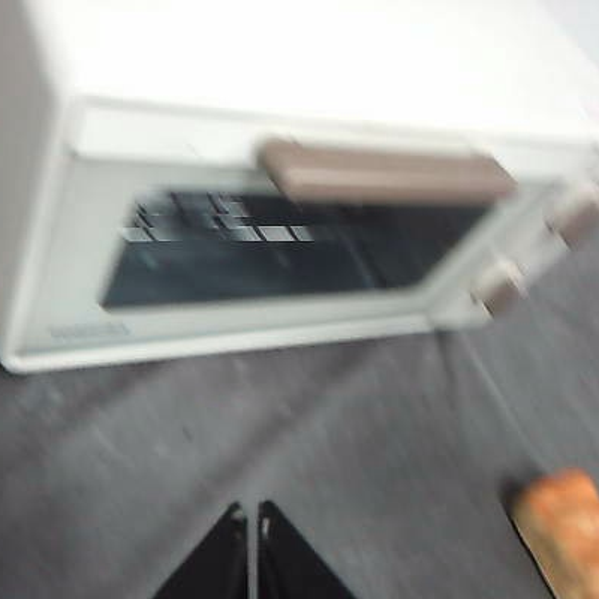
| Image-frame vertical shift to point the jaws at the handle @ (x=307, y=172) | up |
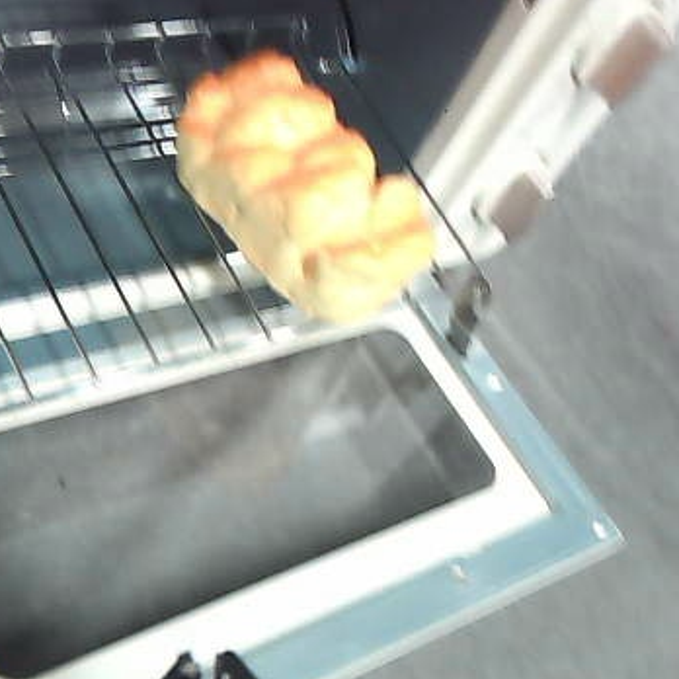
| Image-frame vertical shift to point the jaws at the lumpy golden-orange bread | up |
